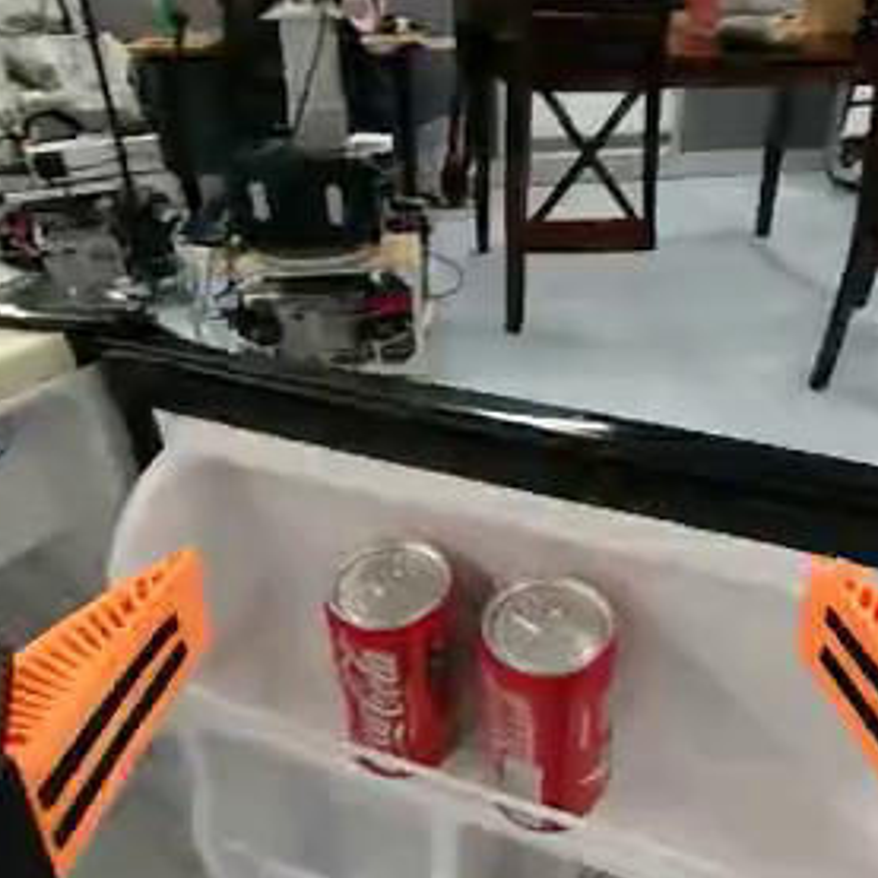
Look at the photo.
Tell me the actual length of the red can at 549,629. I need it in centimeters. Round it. It measures roughly 9cm.
